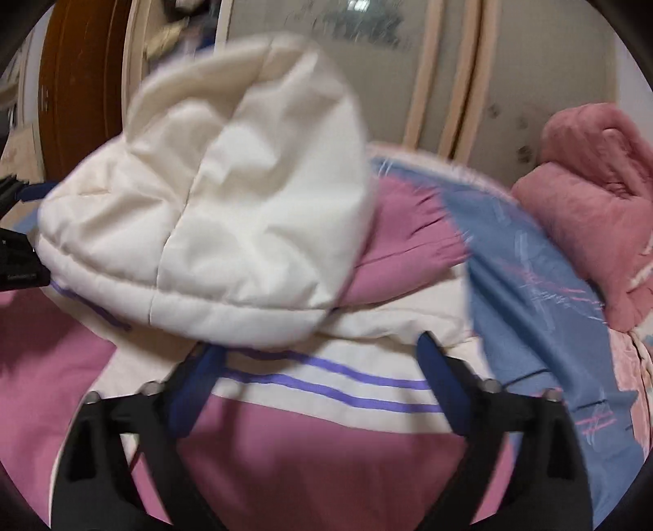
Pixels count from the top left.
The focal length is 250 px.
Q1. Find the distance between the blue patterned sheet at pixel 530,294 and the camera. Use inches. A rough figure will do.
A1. Around 12 inches

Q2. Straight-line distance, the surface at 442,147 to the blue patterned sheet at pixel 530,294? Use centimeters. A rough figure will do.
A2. Around 74 centimeters

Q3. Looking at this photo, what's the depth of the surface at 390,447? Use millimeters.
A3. Around 125 millimeters

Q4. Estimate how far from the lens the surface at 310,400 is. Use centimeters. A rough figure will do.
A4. Around 15 centimeters

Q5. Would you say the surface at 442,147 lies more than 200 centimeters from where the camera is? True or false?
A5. False

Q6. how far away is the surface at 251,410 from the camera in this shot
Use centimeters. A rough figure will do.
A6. Around 13 centimeters

